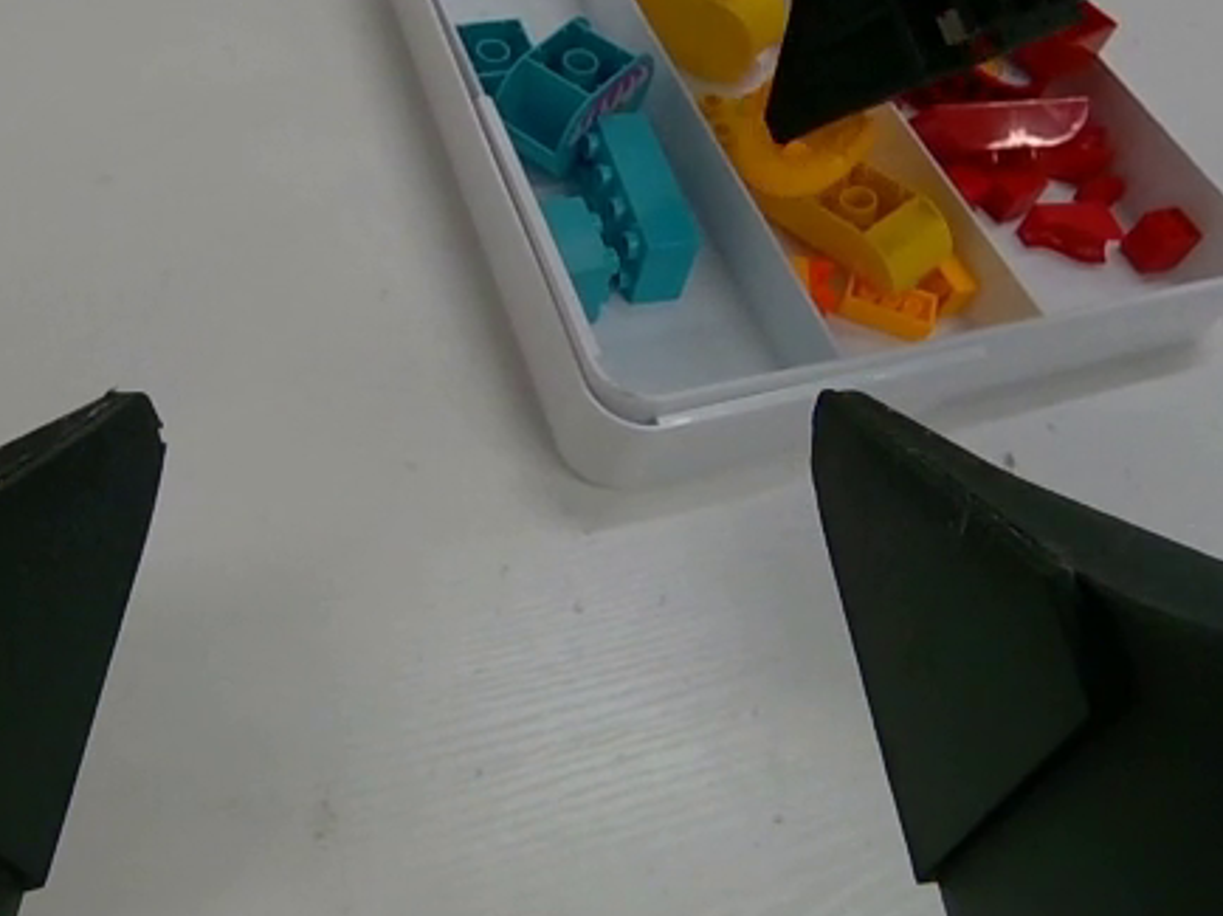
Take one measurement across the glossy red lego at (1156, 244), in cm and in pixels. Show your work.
True size ≈ 2.7 cm
Endpoints: (1134, 267), (1186, 215)
Apparent size = sqrt((1186 - 1134)^2 + (267 - 215)^2) = 74 px
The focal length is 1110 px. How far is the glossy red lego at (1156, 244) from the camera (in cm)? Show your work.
Distance from the camera = focal length * true size / apparent size = 1110 * 2.7 / 74 = 40.5 cm
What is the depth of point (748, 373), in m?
0.376
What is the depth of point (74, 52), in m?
0.442
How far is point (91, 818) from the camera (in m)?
0.279
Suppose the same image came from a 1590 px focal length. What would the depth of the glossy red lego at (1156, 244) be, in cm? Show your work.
Distance from the camera = focal length * true size / apparent size = 1590 * 2.7 / 74 = 58.0 cm
